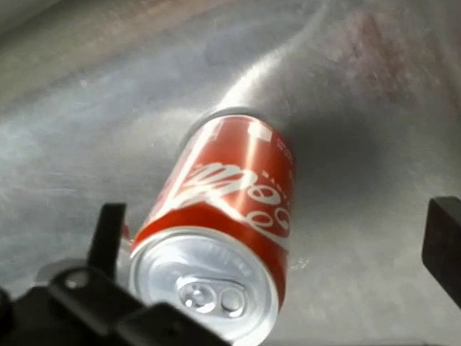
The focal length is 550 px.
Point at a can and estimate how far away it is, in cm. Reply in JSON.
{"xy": [207, 265], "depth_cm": 18.3}
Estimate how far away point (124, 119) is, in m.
0.28
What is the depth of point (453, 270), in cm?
14.4
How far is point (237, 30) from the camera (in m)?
0.25
